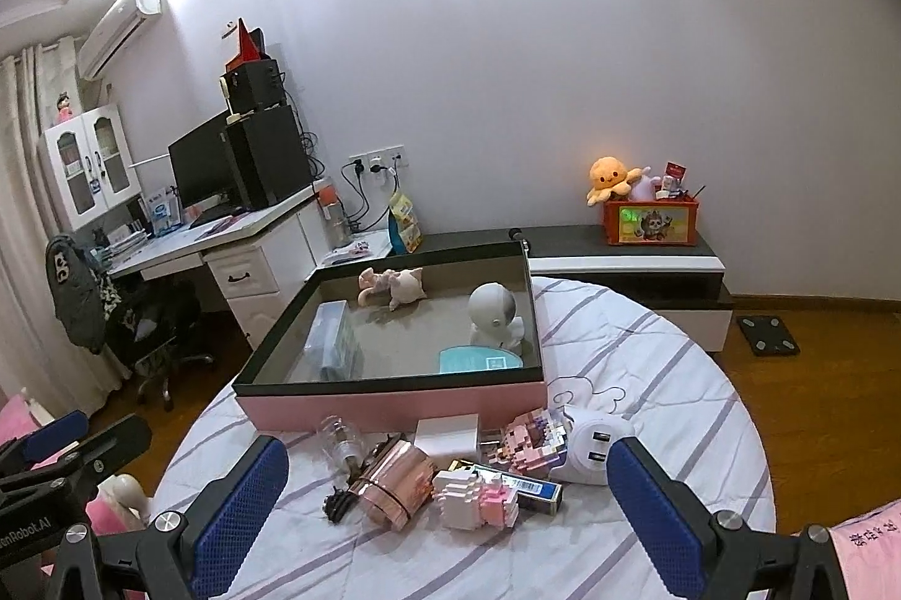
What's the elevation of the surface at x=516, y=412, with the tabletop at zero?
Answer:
0.6 in
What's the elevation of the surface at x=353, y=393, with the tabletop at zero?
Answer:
1.7 in
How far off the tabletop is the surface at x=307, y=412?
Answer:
0.8 in
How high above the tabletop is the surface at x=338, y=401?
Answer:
1.4 in
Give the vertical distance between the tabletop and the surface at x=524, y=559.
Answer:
0.0 in
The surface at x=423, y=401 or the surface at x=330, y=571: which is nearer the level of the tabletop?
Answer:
the surface at x=330, y=571
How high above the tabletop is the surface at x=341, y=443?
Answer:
1.2 in
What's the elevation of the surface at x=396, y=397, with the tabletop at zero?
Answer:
1.5 in
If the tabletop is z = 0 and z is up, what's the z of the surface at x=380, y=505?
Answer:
1.1 in
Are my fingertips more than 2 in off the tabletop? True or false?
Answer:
true
